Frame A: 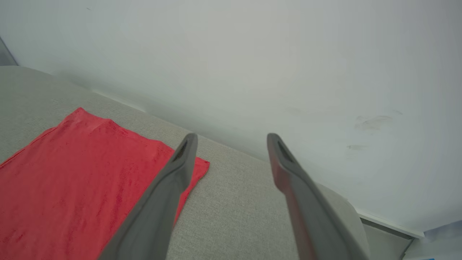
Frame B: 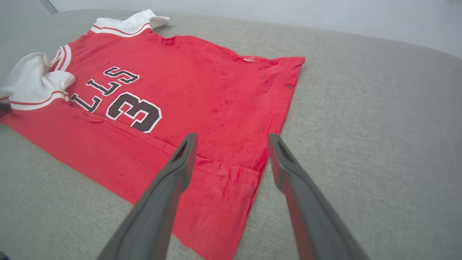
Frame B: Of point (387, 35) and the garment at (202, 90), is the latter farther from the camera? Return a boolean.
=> false
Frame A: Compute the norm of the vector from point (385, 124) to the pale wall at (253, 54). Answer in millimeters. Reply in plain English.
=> Roughly 386 millimeters in a straight line.
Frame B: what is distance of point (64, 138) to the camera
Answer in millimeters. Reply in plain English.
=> About 228 millimeters.
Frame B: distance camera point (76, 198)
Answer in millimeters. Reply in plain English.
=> Its depth is about 193 millimeters.
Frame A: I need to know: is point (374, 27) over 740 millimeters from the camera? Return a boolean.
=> false
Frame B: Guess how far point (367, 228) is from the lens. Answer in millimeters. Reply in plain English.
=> Estimated at 152 millimeters.
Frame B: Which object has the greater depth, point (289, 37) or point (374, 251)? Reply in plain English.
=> The farther one is point (289, 37).
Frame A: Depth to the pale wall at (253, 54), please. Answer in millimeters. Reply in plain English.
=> I'd estimate 439 millimeters.
